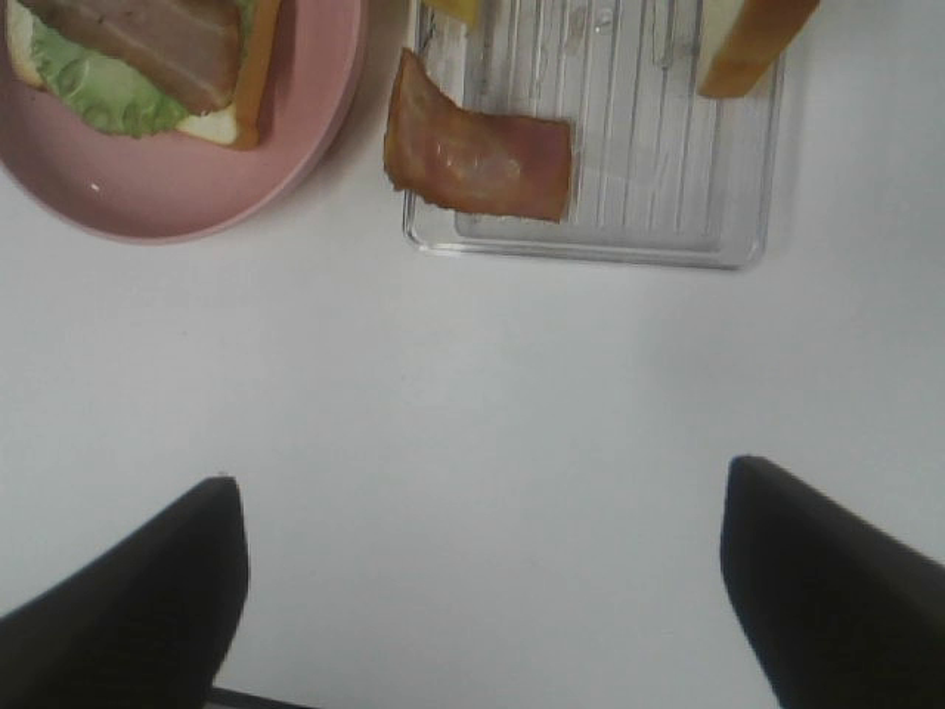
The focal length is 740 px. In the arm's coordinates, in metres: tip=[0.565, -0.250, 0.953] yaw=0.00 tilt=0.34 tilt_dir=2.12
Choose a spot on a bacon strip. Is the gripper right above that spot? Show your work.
Bacon strip: at (477, 163)
Going straight down, the gripper lands at: (546, 365)
Error right in the image ≈ -0.028 m
Error up in the image ≈ 0.084 m
Image right, in the arm's axes = (cos(yaw), sin(yaw)) = (cos(0.00), sin(0.00)) = (1.000, 0.000)
Image up, in the arm's axes = (-sin(yaw), cos(yaw)) = (0.000, 1.000)
Move = error right × image right + error up × image up = -0.028 × (1.000, 0.000) + 0.084 × (0.000, 1.000) = (-0.028, 0.084) m
Target = tip + move = (0.565, -0.250) + (-0.028, 0.084) = (0.537, -0.166) m
Length of the move = √((-0.028)² + 0.084²) = 0.089 m
Lined up (within 0.02 m)? 0.089 ≥ 0.02, so no
